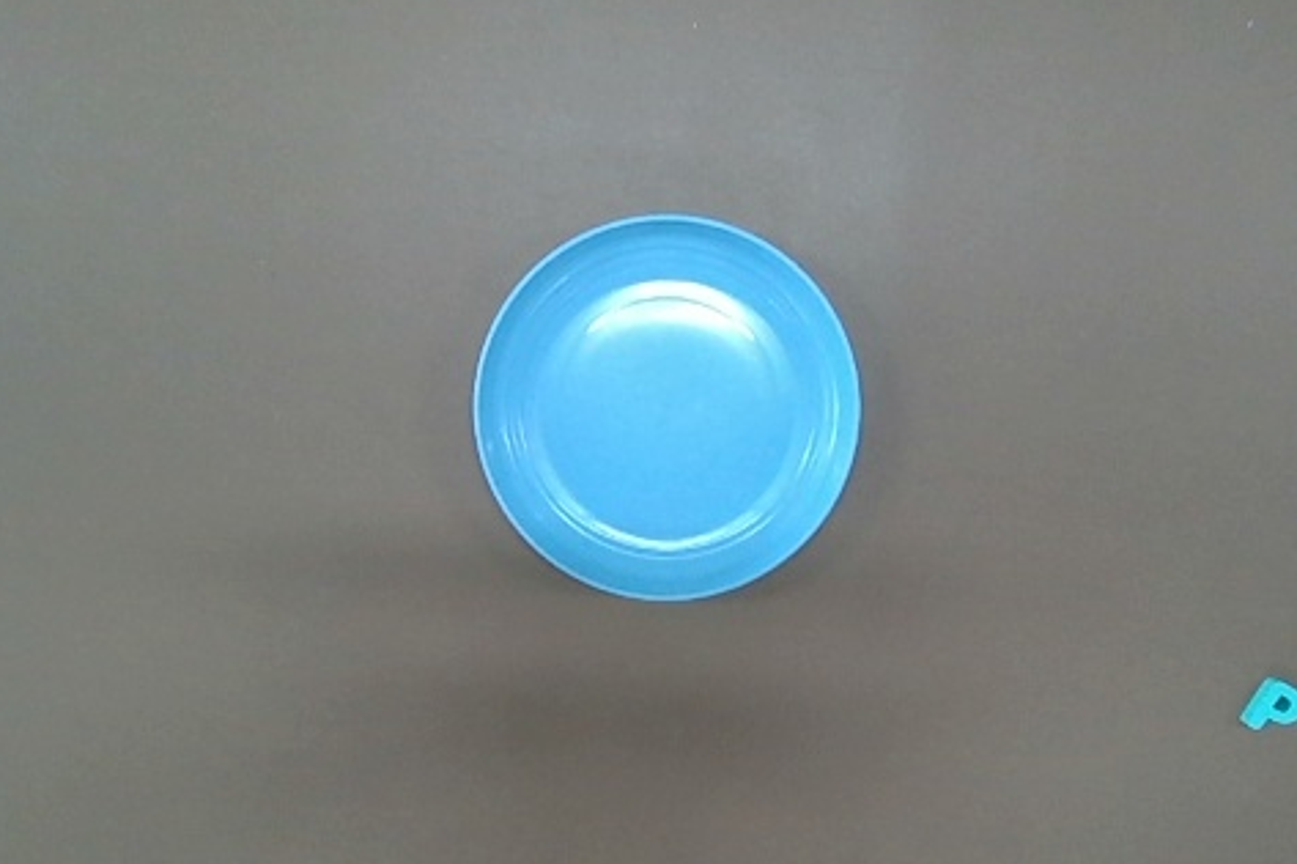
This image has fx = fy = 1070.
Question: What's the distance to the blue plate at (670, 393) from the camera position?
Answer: Approx. 56.1 centimeters.

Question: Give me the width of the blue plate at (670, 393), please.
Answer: Approx. 19.7 centimeters.

